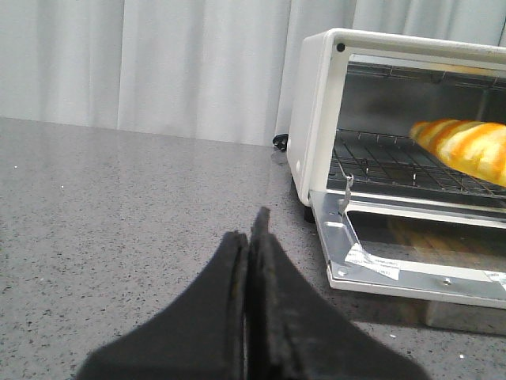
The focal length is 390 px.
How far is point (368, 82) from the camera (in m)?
0.60
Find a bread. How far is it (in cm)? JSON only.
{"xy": [471, 146], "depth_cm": 38.9}
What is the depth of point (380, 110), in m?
0.62
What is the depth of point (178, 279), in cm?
30.2
